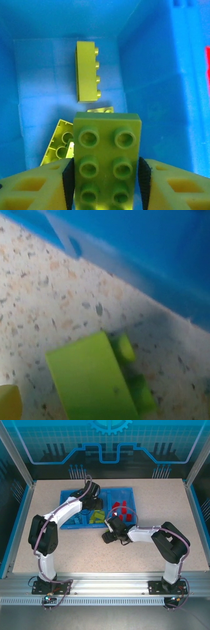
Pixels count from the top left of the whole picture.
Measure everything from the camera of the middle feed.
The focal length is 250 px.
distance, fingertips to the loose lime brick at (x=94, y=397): 1 inch.
